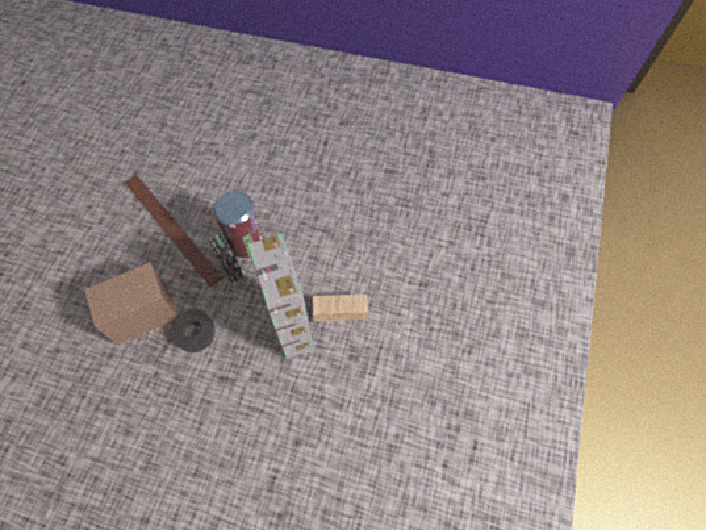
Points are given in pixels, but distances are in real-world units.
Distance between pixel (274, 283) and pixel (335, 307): 21.5 cm
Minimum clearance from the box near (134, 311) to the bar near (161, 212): 5.6 cm
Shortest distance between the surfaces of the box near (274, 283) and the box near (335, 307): 1.6 cm
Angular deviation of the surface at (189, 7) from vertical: 0°
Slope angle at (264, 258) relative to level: 0°
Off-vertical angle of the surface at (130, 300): 90°
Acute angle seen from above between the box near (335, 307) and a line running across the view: 3°
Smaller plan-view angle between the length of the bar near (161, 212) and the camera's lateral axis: 49°
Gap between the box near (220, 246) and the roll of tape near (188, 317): 7.2 cm
